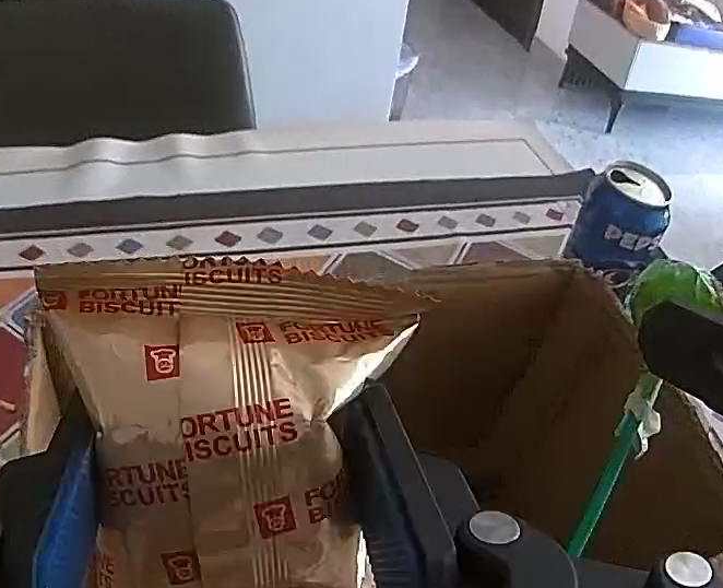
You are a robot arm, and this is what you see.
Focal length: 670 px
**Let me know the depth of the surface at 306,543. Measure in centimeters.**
9.8 centimeters

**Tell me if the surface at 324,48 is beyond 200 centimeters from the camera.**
no

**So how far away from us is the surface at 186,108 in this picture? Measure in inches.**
23.2 inches

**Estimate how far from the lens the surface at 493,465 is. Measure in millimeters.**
368 millimeters

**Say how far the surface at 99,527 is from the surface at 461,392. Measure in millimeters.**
251 millimeters

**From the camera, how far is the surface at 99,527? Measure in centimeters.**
9.4 centimeters

